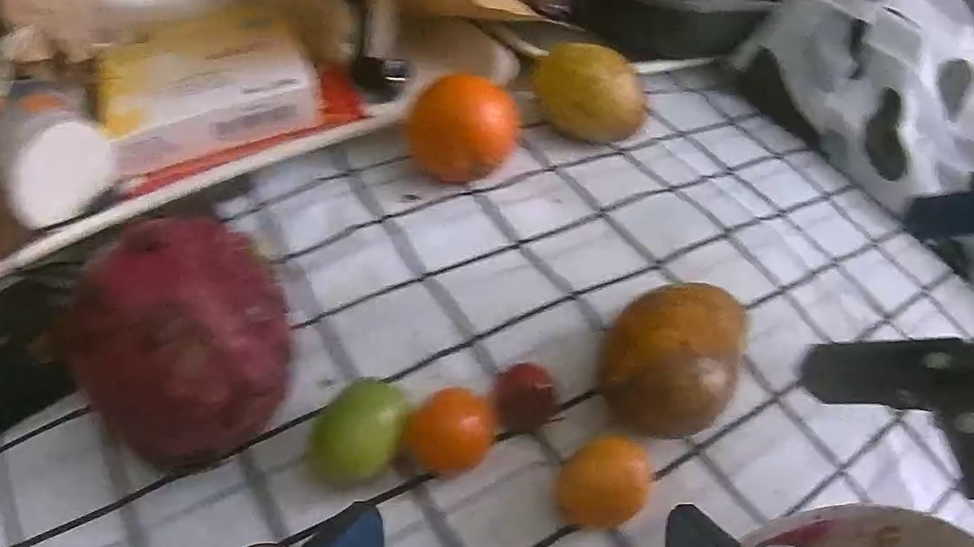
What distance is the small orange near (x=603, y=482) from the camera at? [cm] 19.7
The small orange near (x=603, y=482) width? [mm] 33
